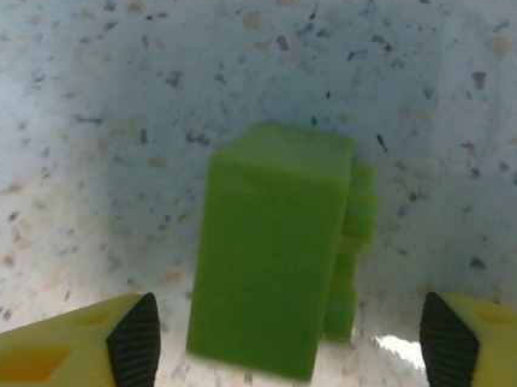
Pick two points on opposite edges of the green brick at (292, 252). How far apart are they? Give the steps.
Real span: about 2.3 cm
Edge pixels: (201, 236), (355, 264)
Span in the image = sqrt((355 - 201)^2 + (264 - 236)^2) = 157 px
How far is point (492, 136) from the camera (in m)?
0.09
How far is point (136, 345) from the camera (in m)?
0.08
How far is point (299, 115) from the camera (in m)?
0.09
